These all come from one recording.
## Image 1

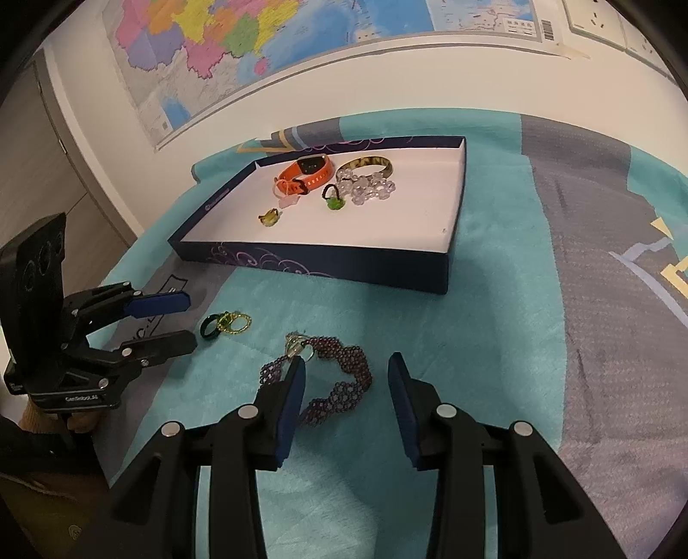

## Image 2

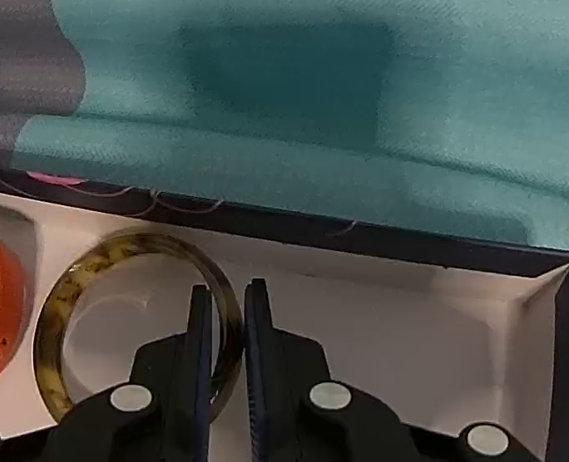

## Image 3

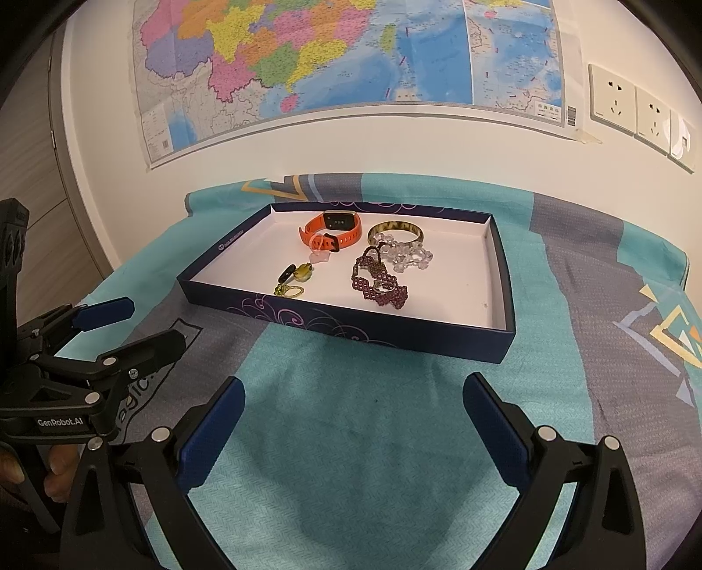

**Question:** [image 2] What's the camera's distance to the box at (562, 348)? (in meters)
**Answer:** About 0.107 m from the camera.

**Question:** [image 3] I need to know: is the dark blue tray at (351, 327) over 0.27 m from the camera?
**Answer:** nope

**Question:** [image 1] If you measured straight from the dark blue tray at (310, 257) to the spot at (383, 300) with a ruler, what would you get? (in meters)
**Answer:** approx 0.054 m

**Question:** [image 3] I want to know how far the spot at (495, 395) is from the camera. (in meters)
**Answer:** I'd say 0.085 m.

